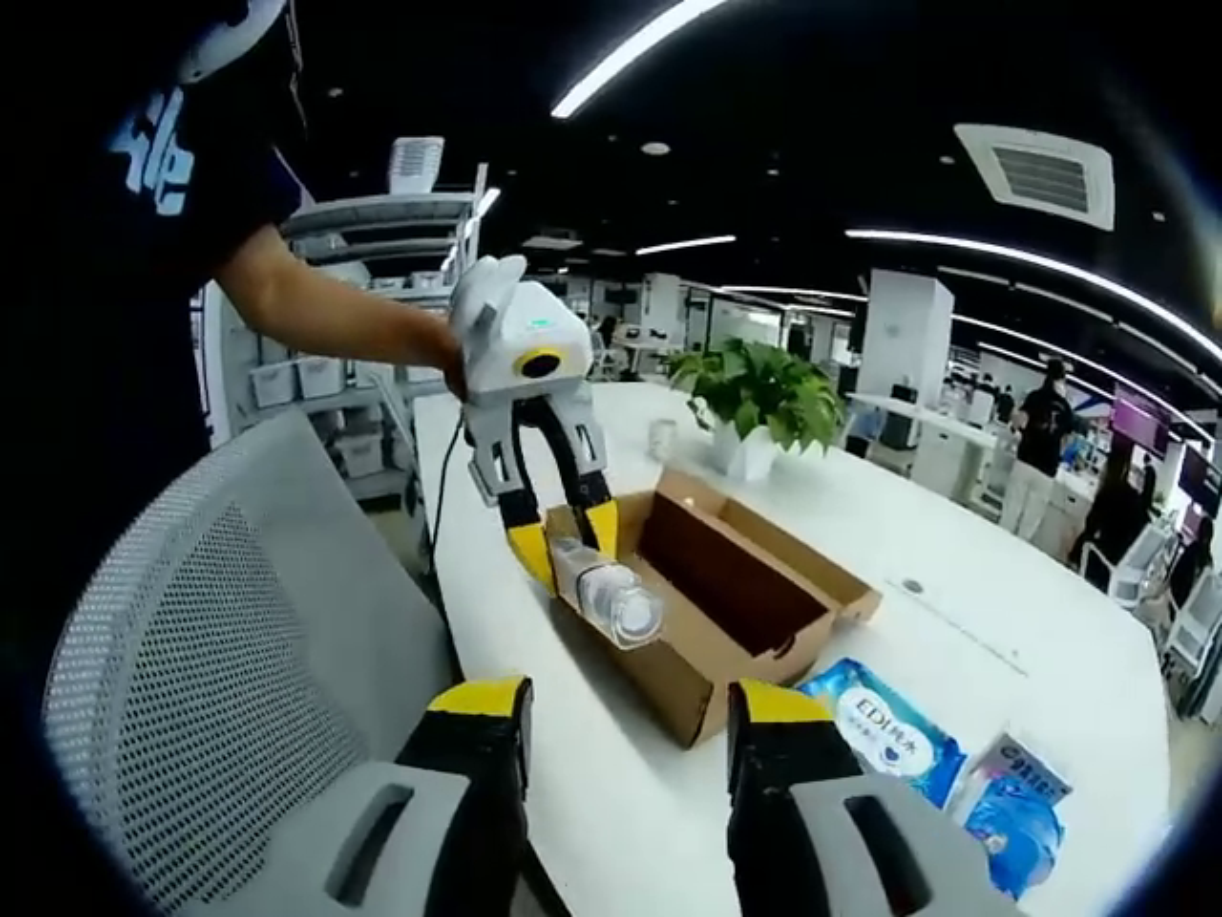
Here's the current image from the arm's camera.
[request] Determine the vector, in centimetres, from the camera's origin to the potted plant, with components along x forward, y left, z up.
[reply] (74.4, -28.0, 17.8)
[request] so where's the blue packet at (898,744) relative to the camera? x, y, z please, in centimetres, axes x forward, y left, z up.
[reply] (22.9, -22.3, -20.7)
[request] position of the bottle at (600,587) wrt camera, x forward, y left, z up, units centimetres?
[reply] (18.6, 1.3, -4.5)
